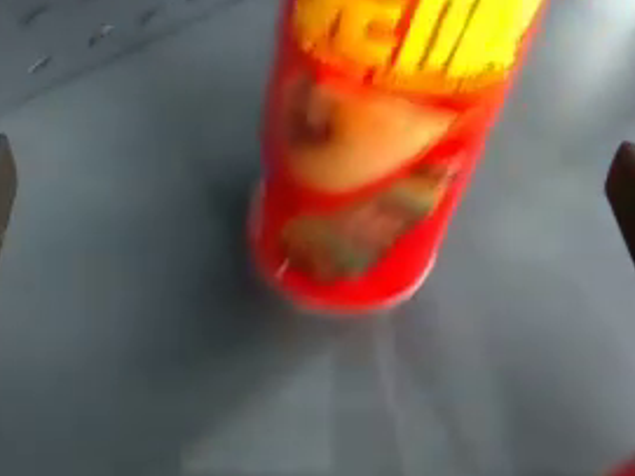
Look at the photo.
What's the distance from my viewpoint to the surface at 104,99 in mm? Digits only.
299
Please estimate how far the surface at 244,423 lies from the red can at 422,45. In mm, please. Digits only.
122
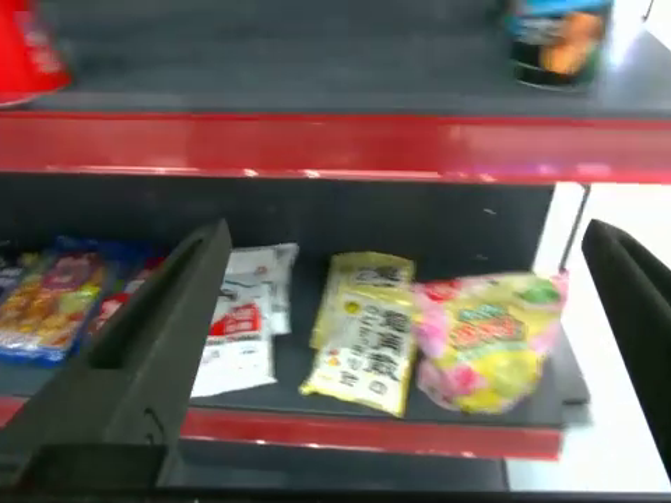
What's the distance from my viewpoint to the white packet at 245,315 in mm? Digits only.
667
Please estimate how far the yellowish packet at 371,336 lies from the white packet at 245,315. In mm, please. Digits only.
181
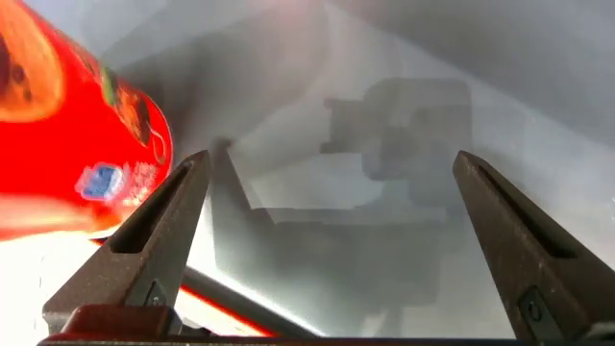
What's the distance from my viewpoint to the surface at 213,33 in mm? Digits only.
145
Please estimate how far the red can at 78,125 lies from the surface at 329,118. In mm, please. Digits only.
94
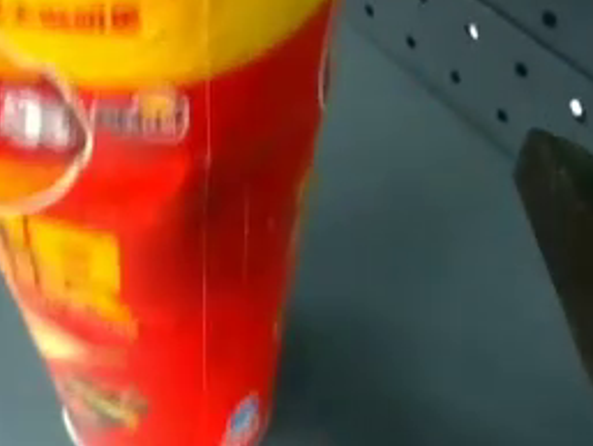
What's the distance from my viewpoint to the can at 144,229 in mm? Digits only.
113
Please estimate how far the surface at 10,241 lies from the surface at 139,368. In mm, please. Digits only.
47
